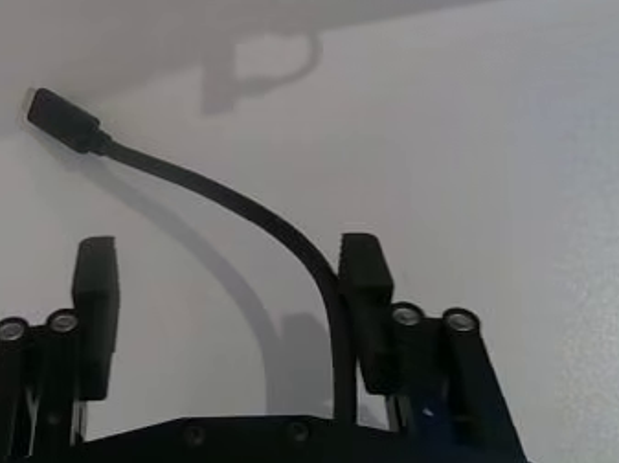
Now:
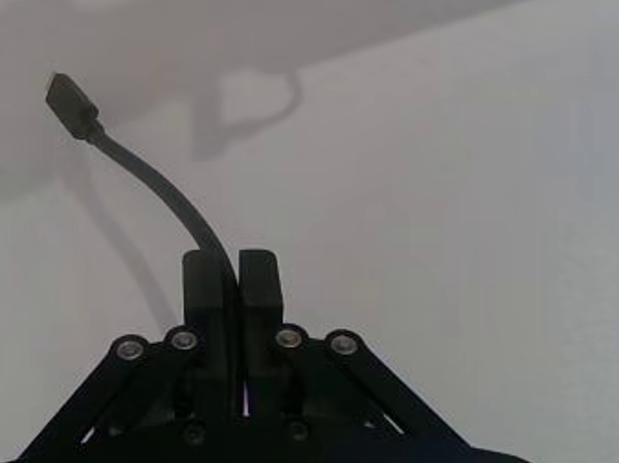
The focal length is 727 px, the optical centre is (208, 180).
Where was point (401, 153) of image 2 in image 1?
[403, 127]
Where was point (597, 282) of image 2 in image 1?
[579, 266]
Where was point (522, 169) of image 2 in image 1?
[518, 154]
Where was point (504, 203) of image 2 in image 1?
[498, 184]
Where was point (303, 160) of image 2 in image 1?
[308, 125]
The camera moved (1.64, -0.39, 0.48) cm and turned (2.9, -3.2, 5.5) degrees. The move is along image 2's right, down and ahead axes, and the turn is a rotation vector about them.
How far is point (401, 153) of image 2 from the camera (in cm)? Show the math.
Match in image 1: (403, 127)
Lens distortion: small
Corrected for the turn = (403, 127) rotated by (-2.9, 3.2, -5.5) degrees = (442, 143)
Shift in x = 442 - 401 = 41 px
Pixels from centre = 442 - 208 = 234 px
Depth = (focal length * move right - pixels from centre * move ahead) / shift = (727 * 1.64 - 234 * 0.48) / 41 = (1192.28 - 112.32) / 41 = 1079.96 / 41 = 26.3 cm
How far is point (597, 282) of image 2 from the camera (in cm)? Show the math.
Match in image 1: (579, 266)
Lens distortion: small
Corrected for the turn = (579, 266) rotated by (-2.9, 3.2, -5.5) degrees = (643, 267)
Shift in x = 643 - 597 = 46 px
Pixels from centre = 643 - 208 = 435 px
Depth = (focal length * move right - pixels from centre * move ahead) / shift = (727 * 1.64 - 435 * 0.48) / 46 = (1192.28 - 208.8) / 46 = 983.48 / 46 = 21.4 cm
